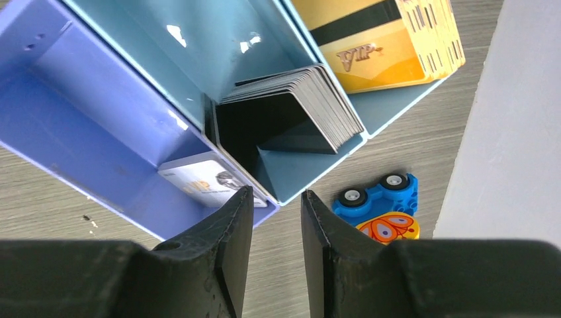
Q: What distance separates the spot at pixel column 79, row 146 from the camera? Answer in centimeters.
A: 17.9cm
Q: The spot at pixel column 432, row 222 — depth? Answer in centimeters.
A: 37.2cm
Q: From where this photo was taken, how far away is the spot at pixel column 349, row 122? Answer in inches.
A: 7.0in
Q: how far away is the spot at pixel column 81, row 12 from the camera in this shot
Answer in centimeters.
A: 12.2cm
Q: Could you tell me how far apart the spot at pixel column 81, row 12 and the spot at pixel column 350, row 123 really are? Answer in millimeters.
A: 147mm
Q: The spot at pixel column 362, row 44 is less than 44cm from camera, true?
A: yes
